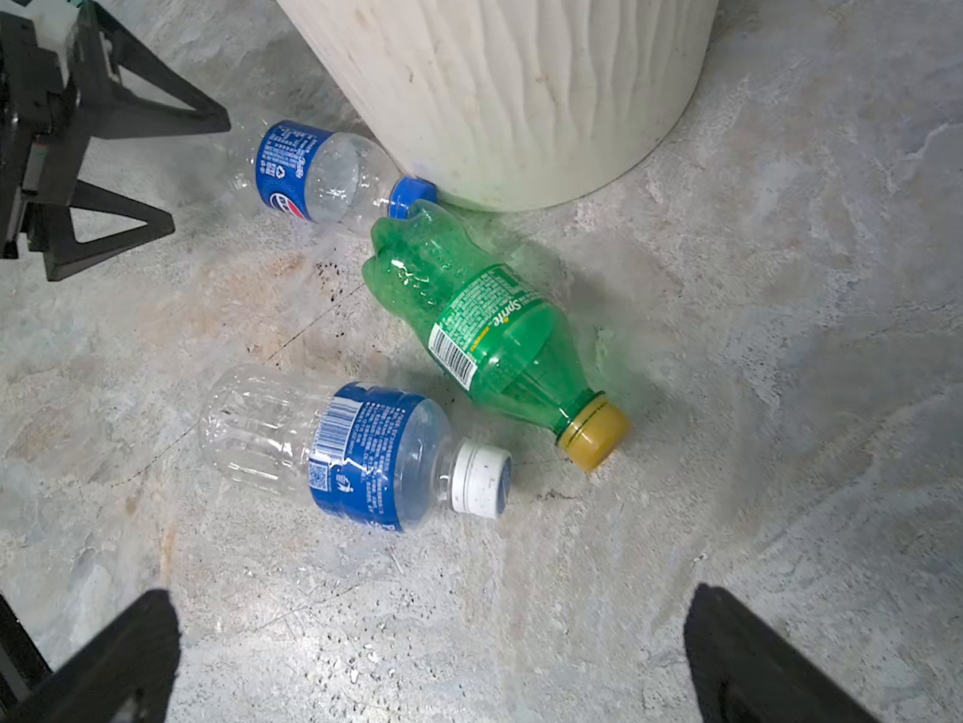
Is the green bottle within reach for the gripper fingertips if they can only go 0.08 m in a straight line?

Nope.

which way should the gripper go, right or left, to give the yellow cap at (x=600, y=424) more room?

left

